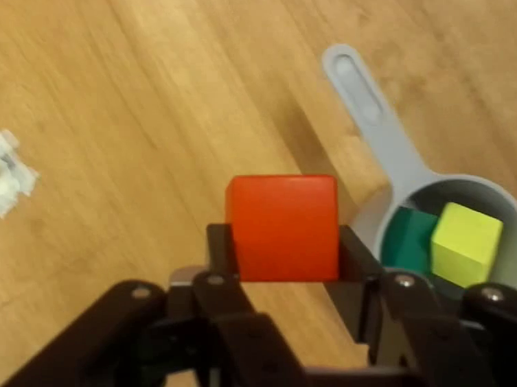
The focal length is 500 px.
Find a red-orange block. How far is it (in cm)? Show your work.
Position in the image: (285, 224)
Endpoints: (230, 228), (338, 228)
Size in the image = 338 − 230 = 108 px
True size ≈ 3.3 cm
Distance from the camera = focal length × true size ÷ size in the image = 500 × 3.3 ÷ 108 = 15.3 cm
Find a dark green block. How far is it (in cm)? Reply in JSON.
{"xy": [409, 239], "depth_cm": 28.4}
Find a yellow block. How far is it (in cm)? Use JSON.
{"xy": [467, 243], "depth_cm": 26.6}
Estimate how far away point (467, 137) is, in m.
0.320
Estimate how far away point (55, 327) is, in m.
0.316
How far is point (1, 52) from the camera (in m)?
0.302
